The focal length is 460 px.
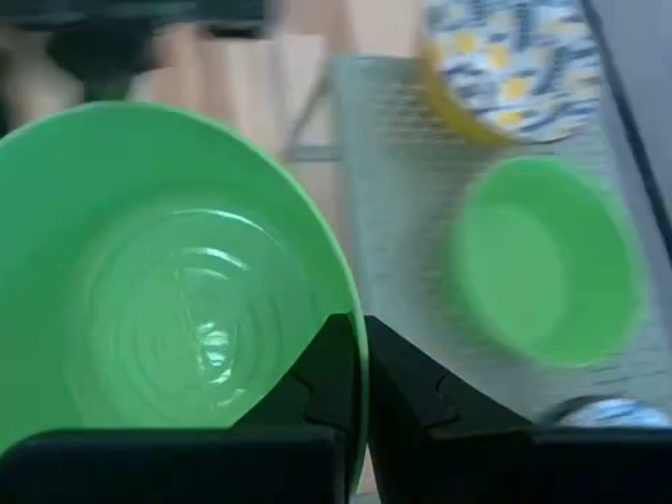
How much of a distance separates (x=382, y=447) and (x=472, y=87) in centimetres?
28.1

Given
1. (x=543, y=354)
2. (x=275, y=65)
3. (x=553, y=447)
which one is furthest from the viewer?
(x=275, y=65)

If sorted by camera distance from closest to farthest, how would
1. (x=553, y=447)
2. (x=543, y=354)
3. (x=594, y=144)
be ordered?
(x=553, y=447)
(x=543, y=354)
(x=594, y=144)

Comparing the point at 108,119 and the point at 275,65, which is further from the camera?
the point at 275,65

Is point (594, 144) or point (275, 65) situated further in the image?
point (275, 65)

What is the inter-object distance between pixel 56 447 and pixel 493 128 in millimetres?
296

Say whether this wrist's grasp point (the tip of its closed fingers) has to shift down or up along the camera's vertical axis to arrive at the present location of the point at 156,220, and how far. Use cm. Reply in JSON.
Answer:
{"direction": "up", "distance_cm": 2.9}

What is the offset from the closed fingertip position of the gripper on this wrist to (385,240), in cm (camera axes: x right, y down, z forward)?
(2.6, -2.7, 16.9)

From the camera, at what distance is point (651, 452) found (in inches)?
1.44

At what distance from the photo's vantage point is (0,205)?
0.11m

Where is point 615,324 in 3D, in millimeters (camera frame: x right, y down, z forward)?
(155, 40, 260)

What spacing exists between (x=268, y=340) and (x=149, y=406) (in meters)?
0.04

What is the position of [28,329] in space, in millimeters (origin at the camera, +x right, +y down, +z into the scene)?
(-91, 23, 127)

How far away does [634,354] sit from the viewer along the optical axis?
314 mm

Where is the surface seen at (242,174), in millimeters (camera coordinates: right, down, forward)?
(-25, -21, 120)

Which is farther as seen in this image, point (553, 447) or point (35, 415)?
point (35, 415)

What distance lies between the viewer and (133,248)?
0.454 feet

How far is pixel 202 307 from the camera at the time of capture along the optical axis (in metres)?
0.14

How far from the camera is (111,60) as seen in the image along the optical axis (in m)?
0.16

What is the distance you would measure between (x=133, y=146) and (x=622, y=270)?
264 millimetres

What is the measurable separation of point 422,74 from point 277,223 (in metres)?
0.22

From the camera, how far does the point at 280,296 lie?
0.14m

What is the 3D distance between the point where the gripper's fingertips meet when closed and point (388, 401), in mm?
34

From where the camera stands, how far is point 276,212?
128mm

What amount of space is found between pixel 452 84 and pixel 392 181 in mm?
72

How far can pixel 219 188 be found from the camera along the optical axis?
0.13m

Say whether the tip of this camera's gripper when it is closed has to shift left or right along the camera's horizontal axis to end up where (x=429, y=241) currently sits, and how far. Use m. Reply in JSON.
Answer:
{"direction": "right", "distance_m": 0.054}
